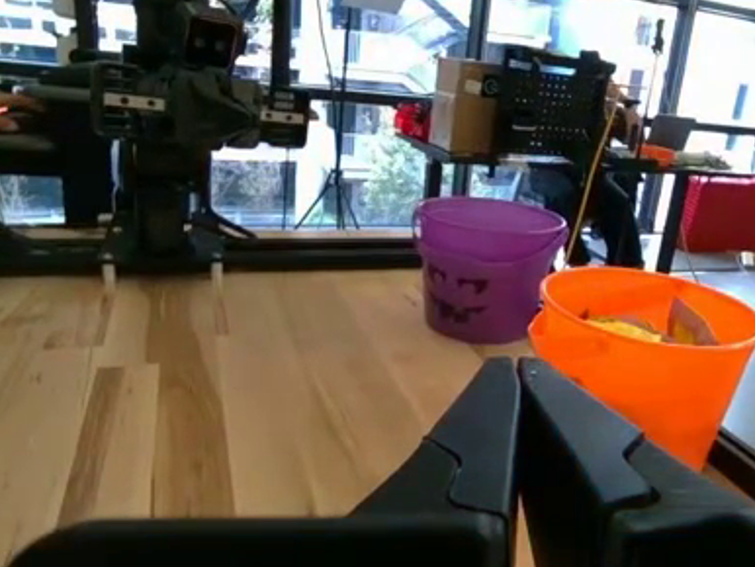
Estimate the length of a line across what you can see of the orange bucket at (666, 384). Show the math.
Physical span ≈ 12.4 cm
Edge pixels: (544, 303), (734, 392)
Span in the image = √((734 − 544)² + (392 − 303)²) = 210 px
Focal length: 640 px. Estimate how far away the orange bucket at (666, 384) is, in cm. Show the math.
Distance = focal length × physical span / span in the image = 640 × 12.4 / 210 = 37.8 cm
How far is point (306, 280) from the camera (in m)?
0.724
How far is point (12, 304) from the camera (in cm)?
57.9
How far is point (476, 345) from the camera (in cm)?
60.8
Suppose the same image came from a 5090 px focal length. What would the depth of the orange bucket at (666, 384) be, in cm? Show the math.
Distance = focal length × physical span / span in the image = 5090 × 12.4 / 210 = 300.6 cm
